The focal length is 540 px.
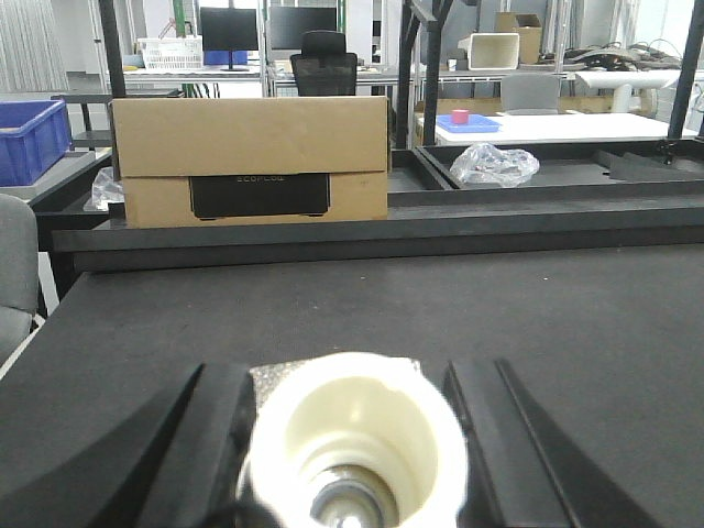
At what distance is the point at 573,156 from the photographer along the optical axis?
204.4cm

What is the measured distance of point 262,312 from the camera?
0.826m

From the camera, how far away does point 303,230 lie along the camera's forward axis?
37.72 inches

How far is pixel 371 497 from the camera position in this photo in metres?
0.096

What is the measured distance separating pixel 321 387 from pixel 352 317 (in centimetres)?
72.2

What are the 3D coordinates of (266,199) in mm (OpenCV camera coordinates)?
(-128, -72, 959)

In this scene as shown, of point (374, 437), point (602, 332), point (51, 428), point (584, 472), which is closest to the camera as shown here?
point (584, 472)

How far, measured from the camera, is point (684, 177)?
5.494 feet

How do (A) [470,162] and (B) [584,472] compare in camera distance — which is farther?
(A) [470,162]

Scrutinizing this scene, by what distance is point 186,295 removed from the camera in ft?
2.887

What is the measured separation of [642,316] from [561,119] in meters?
1.928

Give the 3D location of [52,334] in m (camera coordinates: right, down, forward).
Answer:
(-0.410, 0.136, 0.782)

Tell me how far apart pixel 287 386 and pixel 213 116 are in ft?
2.821

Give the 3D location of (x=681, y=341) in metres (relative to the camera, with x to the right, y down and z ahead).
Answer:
(0.473, 0.140, 0.756)

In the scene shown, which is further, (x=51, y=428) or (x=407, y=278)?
(x=407, y=278)

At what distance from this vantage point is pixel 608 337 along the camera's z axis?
77.0cm

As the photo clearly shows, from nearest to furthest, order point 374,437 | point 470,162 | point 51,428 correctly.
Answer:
point 374,437, point 51,428, point 470,162

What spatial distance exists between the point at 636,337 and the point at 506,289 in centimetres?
19.9

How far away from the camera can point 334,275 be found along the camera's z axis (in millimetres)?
942

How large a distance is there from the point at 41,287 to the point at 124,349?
0.585 meters

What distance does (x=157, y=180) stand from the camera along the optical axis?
0.926m

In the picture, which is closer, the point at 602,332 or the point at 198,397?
the point at 198,397

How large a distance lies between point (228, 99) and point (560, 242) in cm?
66.4
